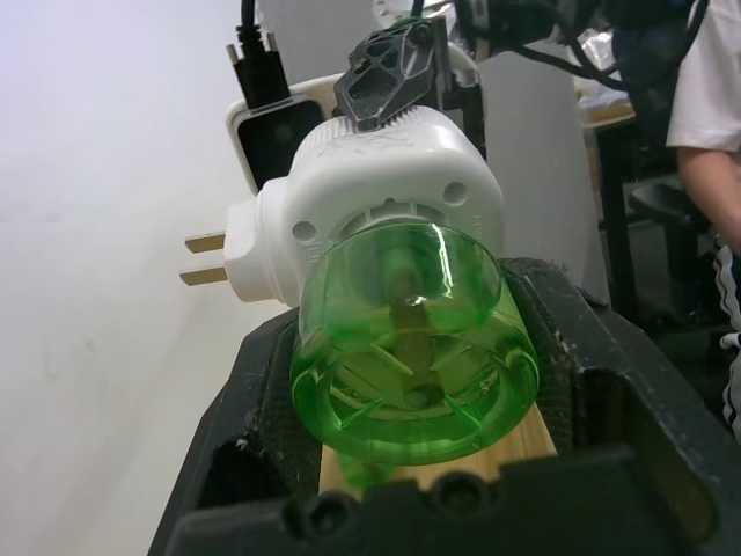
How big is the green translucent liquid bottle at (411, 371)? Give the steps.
Actual size ≈ 4.4 cm
Endpoints: (358, 234), (446, 460)
Size in pixels = √((446 - 358)² + (460 - 234)²) = 243 px
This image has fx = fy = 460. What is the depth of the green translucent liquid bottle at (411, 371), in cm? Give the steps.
Distance from the camera = focal length × actual size / size in pixels = 460 × 4.4 / 243 = 8.3 cm
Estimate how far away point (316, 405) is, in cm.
7.7
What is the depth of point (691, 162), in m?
0.77
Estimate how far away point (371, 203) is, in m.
0.10
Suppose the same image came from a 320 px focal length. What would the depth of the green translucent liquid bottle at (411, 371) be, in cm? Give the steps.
Distance from the camera = focal length × actual size / size in pixels = 320 × 4.4 / 243 = 5.8 cm
